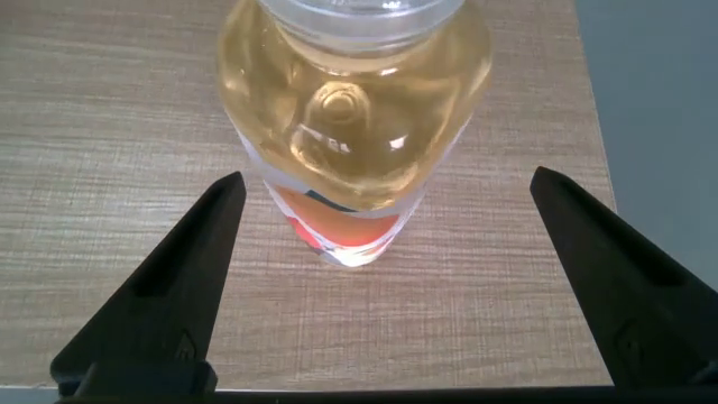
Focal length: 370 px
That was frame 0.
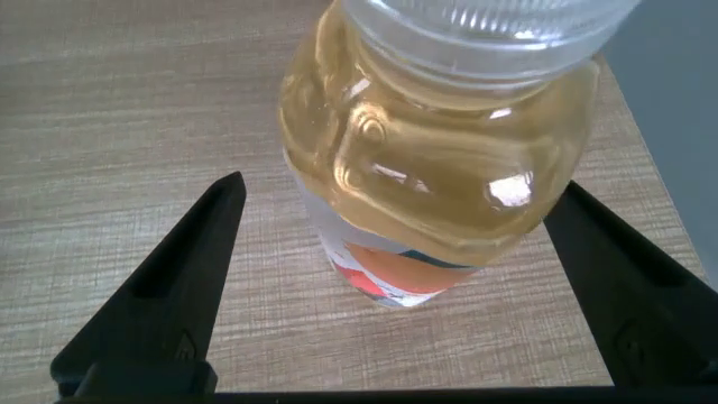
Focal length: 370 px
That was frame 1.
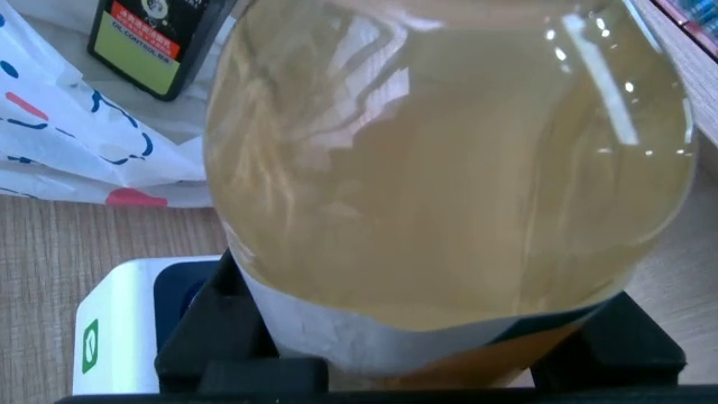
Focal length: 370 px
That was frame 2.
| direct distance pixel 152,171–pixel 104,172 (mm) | 21 |
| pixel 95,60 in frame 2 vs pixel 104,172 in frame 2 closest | pixel 104,172 in frame 2 |
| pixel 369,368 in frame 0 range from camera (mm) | 183 |
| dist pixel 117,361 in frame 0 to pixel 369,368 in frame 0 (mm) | 142 |
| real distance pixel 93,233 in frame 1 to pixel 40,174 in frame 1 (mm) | 55 |
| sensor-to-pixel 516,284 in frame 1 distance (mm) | 188 |
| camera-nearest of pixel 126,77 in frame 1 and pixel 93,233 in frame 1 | pixel 93,233 in frame 1 |
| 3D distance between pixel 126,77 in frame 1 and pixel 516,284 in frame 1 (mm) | 269 |
